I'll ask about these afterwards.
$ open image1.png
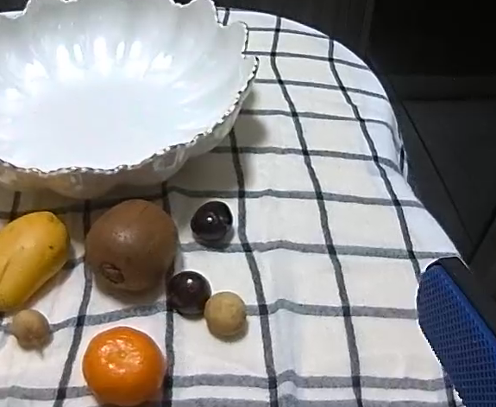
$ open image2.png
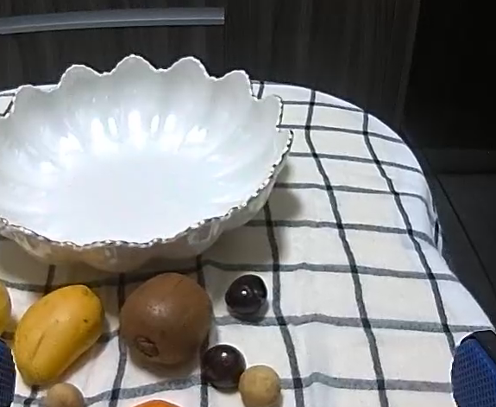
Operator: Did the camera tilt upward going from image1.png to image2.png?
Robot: yes
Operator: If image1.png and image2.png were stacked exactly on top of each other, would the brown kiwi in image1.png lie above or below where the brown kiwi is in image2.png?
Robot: above
